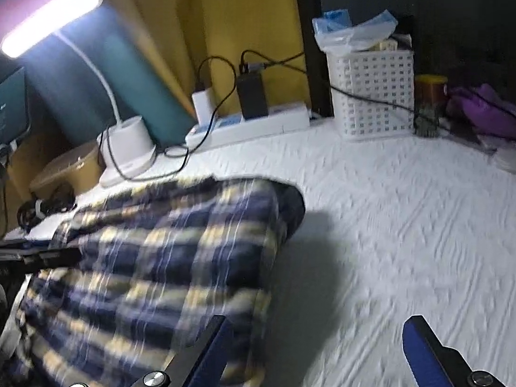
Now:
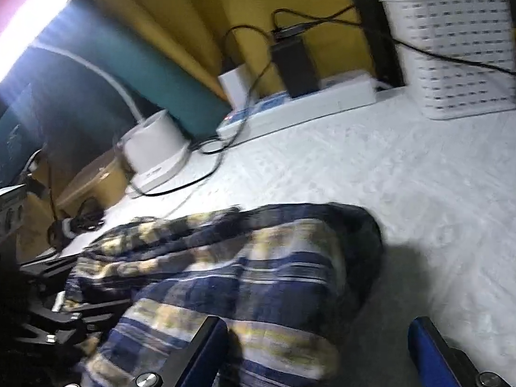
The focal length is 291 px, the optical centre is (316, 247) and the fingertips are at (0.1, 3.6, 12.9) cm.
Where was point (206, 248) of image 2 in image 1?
[186, 198]
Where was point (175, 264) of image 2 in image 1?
[154, 211]
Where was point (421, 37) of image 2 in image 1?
[346, 83]
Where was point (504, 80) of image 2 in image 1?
[404, 114]
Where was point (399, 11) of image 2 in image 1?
[334, 63]
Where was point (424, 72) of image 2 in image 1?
[345, 107]
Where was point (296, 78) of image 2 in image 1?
[251, 103]
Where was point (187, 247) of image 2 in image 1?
[170, 197]
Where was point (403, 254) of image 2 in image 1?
[318, 215]
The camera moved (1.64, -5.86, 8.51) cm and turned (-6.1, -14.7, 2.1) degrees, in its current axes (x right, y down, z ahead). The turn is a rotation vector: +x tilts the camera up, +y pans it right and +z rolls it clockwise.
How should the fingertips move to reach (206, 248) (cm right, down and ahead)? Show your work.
In image 1: (186, 198)
Lens distortion: too large to triangulate
Estimated depth ≈ 14.2 cm
Right of the camera ≈ -5.6 cm
Down from the camera ≈ 0.1 cm
Offset = (right, down, depth) - fingertips = (-5.6, 0.1, 14.2) - (0.1, 3.6, 12.9) = (-5.7, -3.5, 1.3) cm
Between the fingers? no
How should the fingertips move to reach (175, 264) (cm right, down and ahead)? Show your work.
In image 1: (154, 211)
Lens distortion: too large to triangulate
Estimated depth ≈ 14.8 cm
Right of the camera ≈ -7.9 cm
Down from the camera ≈ 1.0 cm
Offset = (right, down, depth) - fingertips = (-7.9, 1.0, 14.8) - (0.1, 3.6, 12.9) = (-8.0, -2.6, 1.9) cm
Between the fingers? no
